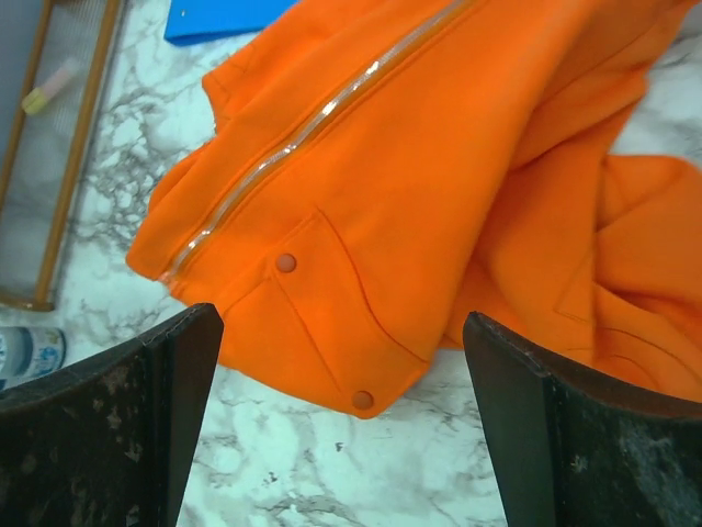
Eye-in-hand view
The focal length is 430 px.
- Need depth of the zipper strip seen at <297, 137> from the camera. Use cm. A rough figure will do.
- 35 centimeters
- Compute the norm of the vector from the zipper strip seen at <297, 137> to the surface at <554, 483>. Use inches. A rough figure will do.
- 12 inches
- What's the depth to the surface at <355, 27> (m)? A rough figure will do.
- 0.33 meters
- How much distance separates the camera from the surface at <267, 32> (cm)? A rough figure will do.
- 43 centimeters
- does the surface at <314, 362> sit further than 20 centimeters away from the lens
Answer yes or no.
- yes
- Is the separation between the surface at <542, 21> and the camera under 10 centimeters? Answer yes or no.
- no
